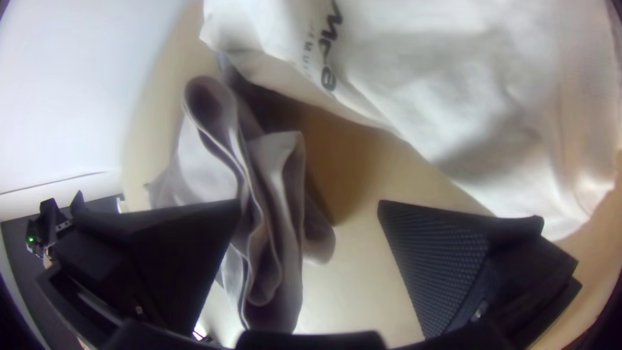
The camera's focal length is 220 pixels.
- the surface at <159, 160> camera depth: 0.35 meters.
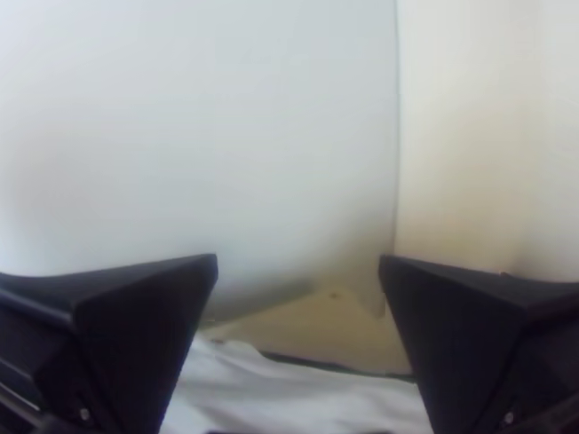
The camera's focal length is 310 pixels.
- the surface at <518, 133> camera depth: 0.47 meters.
